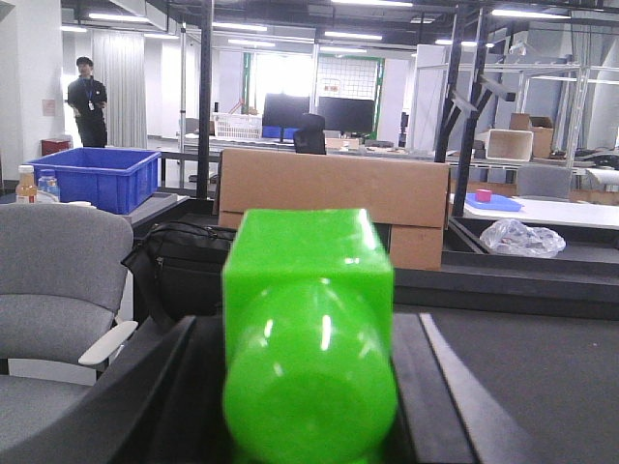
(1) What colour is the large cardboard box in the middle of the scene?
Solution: Brown
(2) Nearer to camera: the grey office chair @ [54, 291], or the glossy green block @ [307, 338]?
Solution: the glossy green block
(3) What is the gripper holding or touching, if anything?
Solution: A shiny green object with a rounded front
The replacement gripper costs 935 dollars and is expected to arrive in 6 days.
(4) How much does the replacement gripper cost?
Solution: The replacement gripper costs 935 dollars.
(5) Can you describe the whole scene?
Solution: This is an indoor workspace with desks, monitors, chairs and metal frames under long ceiling lights. Boxes and plastic containers sit around the room, and a person in dark clothes stands at the back on the left. A dark surface and part of a gripper fill the foreground.
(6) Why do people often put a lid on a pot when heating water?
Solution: A lid keeps heat in, so the water boils faster.
